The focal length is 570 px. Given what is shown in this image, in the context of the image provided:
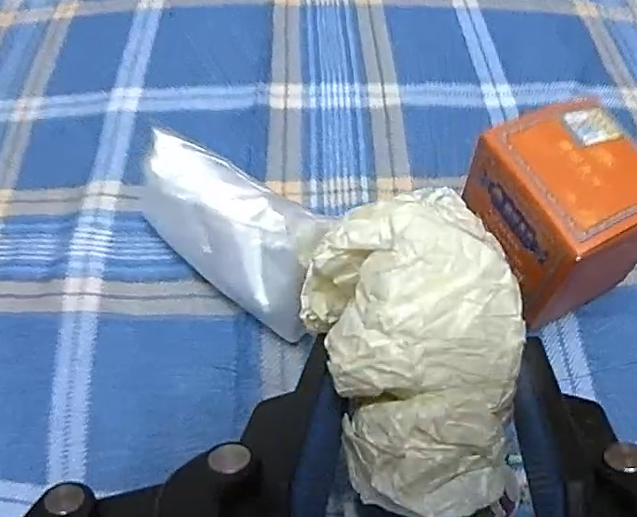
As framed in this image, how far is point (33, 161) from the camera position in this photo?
20.2cm

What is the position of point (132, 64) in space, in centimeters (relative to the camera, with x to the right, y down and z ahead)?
(-8.3, -8.0, 22.6)

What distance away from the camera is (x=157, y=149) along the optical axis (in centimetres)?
16.2

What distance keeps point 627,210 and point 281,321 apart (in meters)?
0.097

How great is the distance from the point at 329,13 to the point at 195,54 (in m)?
0.064

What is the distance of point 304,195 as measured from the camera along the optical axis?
0.632 feet

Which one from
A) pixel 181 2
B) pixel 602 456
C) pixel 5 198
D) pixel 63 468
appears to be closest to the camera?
pixel 602 456

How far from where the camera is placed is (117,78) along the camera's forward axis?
222mm

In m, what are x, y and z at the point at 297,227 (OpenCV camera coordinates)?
(-0.006, -0.008, 0.153)

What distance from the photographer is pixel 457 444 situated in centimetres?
9.6

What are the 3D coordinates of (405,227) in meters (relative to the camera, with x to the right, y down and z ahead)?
(0.016, -0.006, 0.105)

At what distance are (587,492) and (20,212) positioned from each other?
0.647 feet

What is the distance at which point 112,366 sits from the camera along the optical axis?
0.536 ft

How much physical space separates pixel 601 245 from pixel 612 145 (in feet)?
0.113

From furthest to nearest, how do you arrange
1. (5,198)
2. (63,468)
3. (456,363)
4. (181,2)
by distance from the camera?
(181,2) → (5,198) → (63,468) → (456,363)

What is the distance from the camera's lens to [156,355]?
0.542ft

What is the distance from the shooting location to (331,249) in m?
0.112

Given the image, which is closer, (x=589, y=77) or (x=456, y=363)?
(x=456, y=363)

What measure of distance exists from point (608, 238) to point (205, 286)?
0.387 feet

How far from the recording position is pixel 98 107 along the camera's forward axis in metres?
0.214

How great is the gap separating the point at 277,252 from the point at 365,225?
46mm

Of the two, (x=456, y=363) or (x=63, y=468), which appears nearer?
(x=456, y=363)

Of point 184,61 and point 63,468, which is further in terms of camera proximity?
point 184,61
